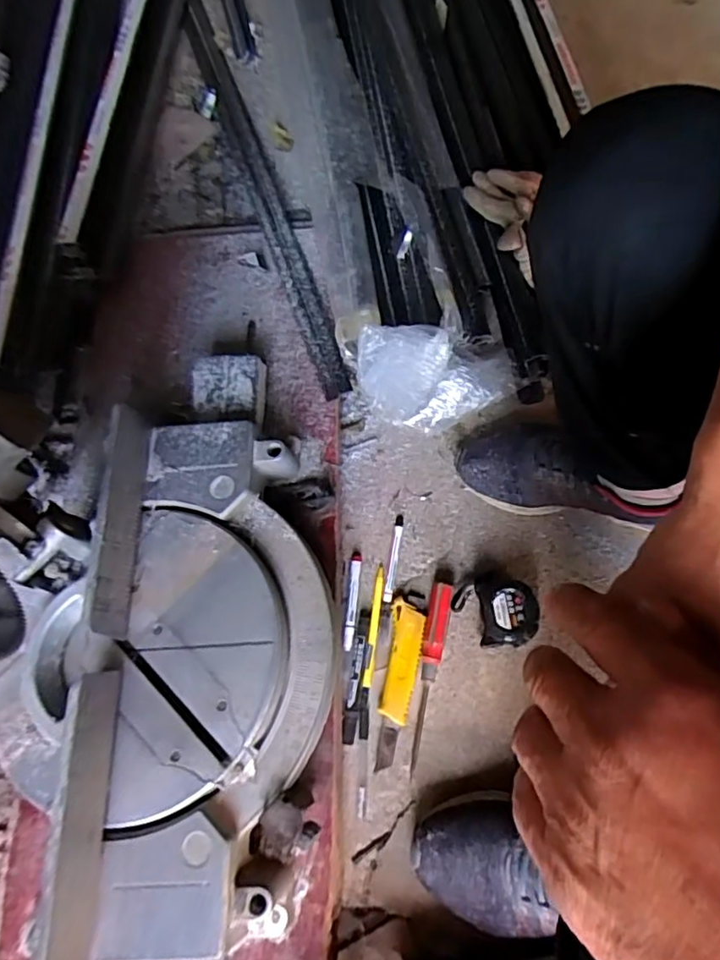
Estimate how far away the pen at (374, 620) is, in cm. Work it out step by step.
Opposite edges: (382, 565), (365, 687)
Actual span across the line of sight ~ 13.8 cm
Span in the image = sqrt((382 - 365)**2 + (687 - 565)**2) = 123 px
Focal length ~ 600 px
Distance from the camera = focal length * actual span / span in the image = 600 * 13.8 / 123 = 67.3 cm
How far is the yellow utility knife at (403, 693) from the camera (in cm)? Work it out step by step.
Opposite edges: (407, 596), (382, 770)
Actual span across the line of sight ~ 19.0 cm
Span in the image = sqrt((407 - 382)**2 + (770 - 596)**2) = 176 px
Distance from the camera = focal length * actual span / span in the image = 600 * 19.0 / 176 = 64.8 cm
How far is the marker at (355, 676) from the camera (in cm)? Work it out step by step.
Opposite edges: (364, 608), (347, 745)
Actual span across the line of sight ~ 14.9 cm
Span in the image = sqrt((364 - 347)**2 + (745 - 608)**2) = 138 px
Distance from the camera = focal length * actual span / span in the image = 600 * 14.9 / 138 = 64.8 cm
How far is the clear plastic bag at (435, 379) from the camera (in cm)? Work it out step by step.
Opposite edges: (356, 379), (514, 379)
Actual span across the line of sight ~ 19.3 cm
Span in the image = 514 - 356 = 158 px
Distance from the camera = focal length * actual span / span in the image = 600 * 19.3 / 158 = 73.3 cm
